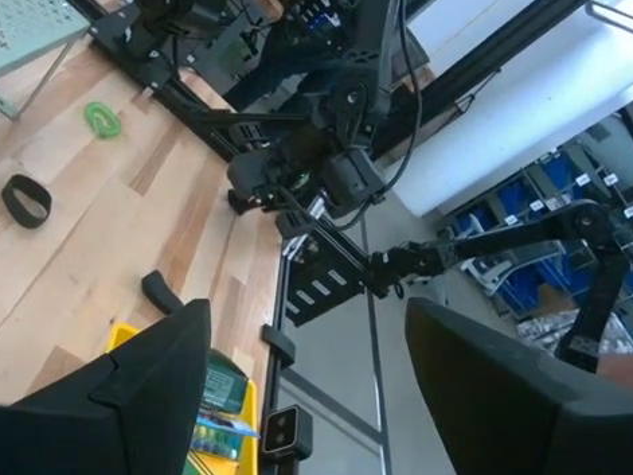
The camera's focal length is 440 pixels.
Has the spot at (x=156, y=370) got more than 3cm of space between it and the camera? Answer yes or no. -> yes
how far away is the spot at (x=364, y=398) from the camera in this shot -> 222.0cm
What distance separates the spot at (x=23, y=299) from the camera? -> 33.5cm
What distance separates the spot at (x=261, y=318) from the spot at (x=535, y=275)? -> 470.7cm
Can you tell me which is farther away, the spot at (x=30, y=437) or the spot at (x=535, y=275)? -> the spot at (x=535, y=275)
Depth to the spot at (x=261, y=318), please. -> 57.0cm
Estimate the distance between the camera and the spot at (x=559, y=117). -> 425.2cm
I want to know how far the spot at (x=156, y=370) is from the spot at (x=23, y=299). -> 34.7cm
